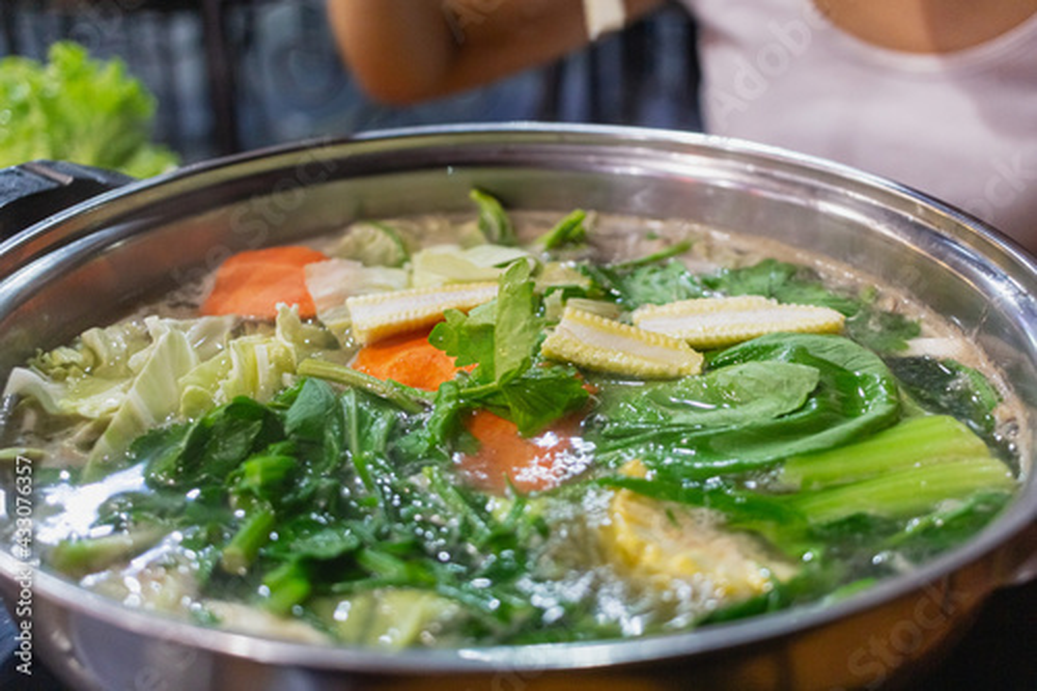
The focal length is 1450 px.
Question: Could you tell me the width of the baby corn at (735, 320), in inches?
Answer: 0.5

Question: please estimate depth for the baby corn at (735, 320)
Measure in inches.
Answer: 17.2

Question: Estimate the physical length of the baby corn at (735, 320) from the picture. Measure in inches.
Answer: 2.5

